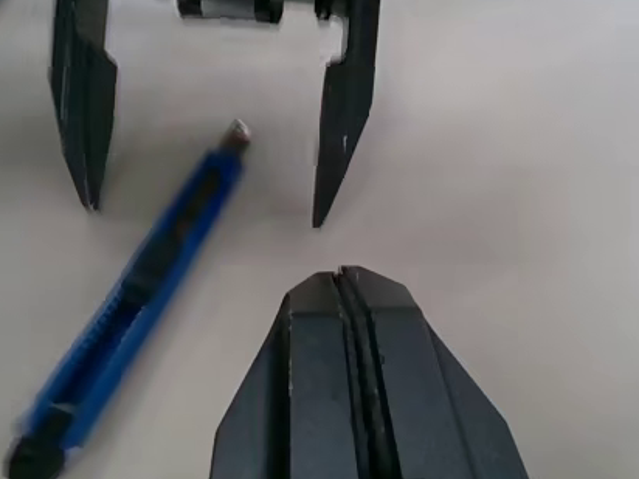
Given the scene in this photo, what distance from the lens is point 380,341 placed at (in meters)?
0.071

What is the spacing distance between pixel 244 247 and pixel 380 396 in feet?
0.422

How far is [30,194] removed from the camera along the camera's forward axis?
18.9cm

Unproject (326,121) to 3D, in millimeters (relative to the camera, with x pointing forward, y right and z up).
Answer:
(188, 2, 36)

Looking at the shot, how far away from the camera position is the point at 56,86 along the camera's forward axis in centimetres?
17.5

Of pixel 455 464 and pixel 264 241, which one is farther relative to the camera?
pixel 264 241

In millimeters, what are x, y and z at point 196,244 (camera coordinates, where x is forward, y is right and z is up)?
(187, -38, -1)

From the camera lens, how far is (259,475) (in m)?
0.060

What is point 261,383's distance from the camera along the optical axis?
0.069 metres

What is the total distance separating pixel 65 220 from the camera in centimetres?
18.6

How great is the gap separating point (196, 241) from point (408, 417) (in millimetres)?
134

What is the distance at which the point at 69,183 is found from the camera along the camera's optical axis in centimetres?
19.3

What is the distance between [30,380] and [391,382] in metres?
0.122

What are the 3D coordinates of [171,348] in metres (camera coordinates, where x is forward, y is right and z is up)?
(0.167, -0.041, -0.030)

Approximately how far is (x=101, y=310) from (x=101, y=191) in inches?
1.85

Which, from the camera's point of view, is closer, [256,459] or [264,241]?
[256,459]

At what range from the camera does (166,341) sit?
6.62 inches

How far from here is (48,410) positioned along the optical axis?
0.146 metres

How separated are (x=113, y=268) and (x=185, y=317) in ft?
0.086
